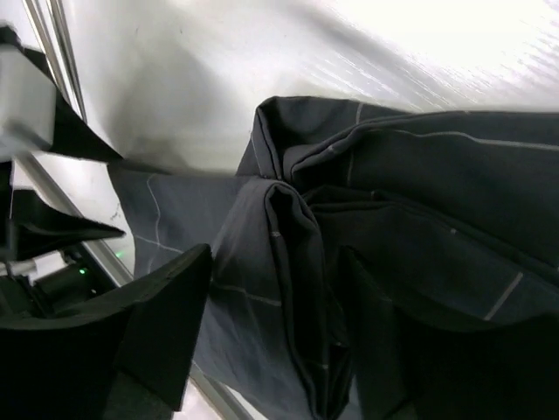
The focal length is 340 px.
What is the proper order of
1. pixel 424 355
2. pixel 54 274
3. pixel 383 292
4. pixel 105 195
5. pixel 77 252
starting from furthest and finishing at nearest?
pixel 77 252
pixel 54 274
pixel 105 195
pixel 383 292
pixel 424 355

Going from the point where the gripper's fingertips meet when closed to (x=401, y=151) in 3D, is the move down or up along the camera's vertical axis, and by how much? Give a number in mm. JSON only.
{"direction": "up", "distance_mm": 41}

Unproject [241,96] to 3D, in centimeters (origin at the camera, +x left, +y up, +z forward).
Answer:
(2.6, 6.2, 19.2)

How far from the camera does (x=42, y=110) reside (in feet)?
0.55

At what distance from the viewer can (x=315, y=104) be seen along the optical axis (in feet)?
0.52

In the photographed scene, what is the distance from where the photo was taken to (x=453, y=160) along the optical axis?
12.5 cm

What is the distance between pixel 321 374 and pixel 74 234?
21.7 centimetres

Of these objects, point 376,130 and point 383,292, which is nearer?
point 383,292

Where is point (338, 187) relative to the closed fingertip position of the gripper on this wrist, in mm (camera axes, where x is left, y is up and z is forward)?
(-29, 28, 7)

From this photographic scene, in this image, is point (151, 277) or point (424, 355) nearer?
point (424, 355)

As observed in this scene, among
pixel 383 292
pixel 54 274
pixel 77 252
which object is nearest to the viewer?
pixel 383 292

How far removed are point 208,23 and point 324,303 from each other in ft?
0.54

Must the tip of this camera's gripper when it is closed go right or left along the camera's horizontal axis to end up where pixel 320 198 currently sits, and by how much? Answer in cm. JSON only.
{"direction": "right", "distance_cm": 2.1}

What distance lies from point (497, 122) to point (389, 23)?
5.5cm

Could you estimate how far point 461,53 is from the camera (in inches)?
4.68

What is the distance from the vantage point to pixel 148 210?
0.25m

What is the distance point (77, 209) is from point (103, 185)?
12.6 cm

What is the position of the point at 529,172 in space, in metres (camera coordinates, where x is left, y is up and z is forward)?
(-0.079, 0.011, 0.111)

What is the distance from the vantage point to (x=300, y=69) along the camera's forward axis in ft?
0.53

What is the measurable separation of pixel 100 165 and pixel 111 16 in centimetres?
15.6

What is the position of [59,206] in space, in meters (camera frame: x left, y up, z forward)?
(0.322, 0.001, 0.480)

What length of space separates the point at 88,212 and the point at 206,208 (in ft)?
0.97

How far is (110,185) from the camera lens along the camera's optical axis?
1.162ft

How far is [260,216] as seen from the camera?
0.11 metres

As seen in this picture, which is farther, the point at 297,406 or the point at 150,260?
the point at 150,260

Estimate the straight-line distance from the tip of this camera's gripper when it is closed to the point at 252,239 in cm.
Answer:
3.5

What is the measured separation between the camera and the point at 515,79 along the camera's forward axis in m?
0.11
